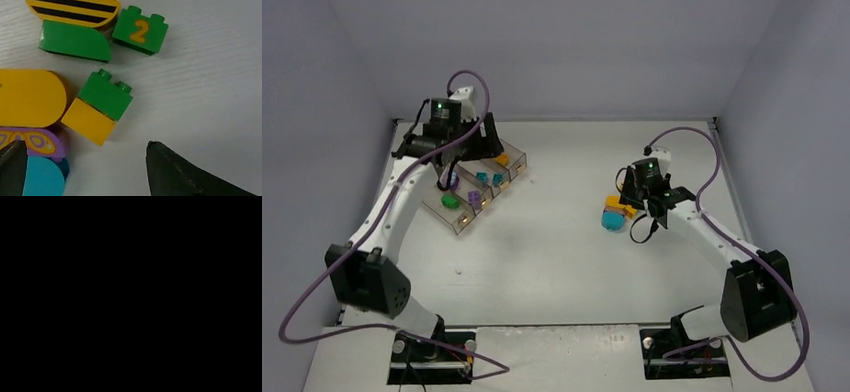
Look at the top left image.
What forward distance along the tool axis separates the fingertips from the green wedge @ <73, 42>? Approximately 8.1cm.
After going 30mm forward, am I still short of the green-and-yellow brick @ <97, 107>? Yes
